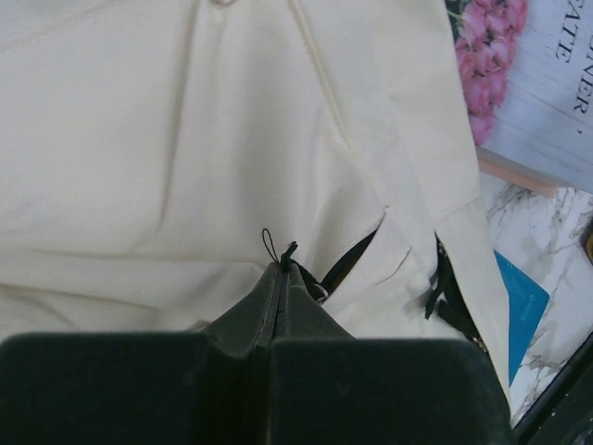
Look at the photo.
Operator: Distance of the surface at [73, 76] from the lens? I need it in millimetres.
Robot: Roughly 151 millimetres.
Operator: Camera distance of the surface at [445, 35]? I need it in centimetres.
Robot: Roughly 19.8 centimetres.
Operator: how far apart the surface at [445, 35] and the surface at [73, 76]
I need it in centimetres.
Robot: Roughly 18.7 centimetres.
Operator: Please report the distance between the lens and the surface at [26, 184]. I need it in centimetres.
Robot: Roughly 15.0 centimetres.
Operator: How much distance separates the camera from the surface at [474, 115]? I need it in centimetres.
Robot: Roughly 23.0 centimetres.
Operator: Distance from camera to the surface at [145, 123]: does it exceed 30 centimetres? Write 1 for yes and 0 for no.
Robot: 0
